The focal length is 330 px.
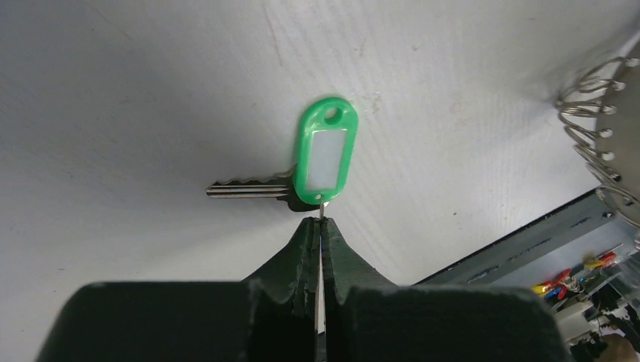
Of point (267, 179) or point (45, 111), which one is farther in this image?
point (267, 179)

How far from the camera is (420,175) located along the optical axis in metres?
0.172

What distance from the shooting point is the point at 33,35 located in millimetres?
74

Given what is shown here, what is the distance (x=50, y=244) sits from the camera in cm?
12.0

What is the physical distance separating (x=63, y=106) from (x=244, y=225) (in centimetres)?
8.3

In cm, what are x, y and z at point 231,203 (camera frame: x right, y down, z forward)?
(-3.9, 0.8, 13.7)

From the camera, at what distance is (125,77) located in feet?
0.285

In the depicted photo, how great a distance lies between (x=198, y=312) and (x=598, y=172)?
19.2 centimetres

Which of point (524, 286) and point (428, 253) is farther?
point (524, 286)

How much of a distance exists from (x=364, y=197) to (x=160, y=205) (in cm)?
9.5

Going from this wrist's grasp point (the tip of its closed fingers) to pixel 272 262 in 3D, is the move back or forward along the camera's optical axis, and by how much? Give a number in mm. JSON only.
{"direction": "back", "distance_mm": 58}

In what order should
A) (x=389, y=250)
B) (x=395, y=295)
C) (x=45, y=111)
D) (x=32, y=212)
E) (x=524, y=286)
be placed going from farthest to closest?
(x=524, y=286) → (x=389, y=250) → (x=32, y=212) → (x=45, y=111) → (x=395, y=295)

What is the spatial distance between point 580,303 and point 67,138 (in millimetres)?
981

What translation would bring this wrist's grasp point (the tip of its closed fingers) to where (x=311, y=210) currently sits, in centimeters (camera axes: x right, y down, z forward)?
(-0.5, -0.6, 0.9)

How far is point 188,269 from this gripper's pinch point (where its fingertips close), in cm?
7.1

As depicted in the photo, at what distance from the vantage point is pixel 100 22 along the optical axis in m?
0.076

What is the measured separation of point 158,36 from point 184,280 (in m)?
0.131

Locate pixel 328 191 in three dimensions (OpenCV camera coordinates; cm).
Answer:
(0.2, 0.3, 14.6)

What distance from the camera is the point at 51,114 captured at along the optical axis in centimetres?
8.7

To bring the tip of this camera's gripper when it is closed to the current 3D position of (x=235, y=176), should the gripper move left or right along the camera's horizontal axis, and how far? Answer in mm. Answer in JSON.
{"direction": "left", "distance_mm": 33}

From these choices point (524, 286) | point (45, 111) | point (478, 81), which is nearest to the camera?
point (45, 111)

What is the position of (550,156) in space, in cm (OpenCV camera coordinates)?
(14.7, -1.8, 21.1)

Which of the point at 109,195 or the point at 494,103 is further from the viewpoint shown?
the point at 494,103

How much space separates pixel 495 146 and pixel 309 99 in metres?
0.118

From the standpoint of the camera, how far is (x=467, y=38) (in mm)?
118

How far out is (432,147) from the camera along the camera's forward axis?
0.518ft

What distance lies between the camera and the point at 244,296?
0.033 metres
